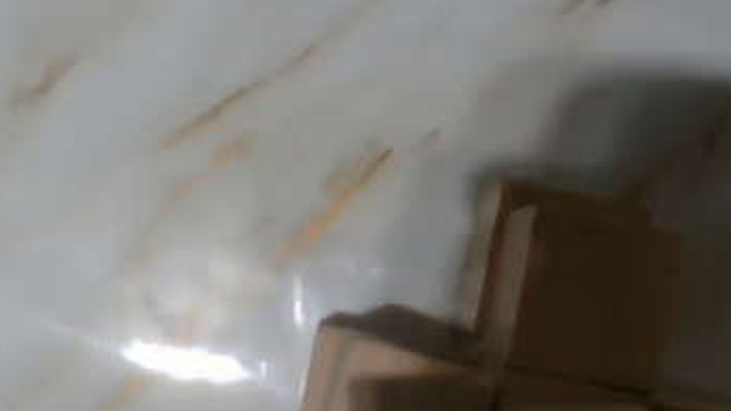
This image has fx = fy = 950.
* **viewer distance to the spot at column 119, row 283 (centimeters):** 39.5
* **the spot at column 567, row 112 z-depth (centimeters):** 40.9
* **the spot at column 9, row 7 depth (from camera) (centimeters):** 40.2
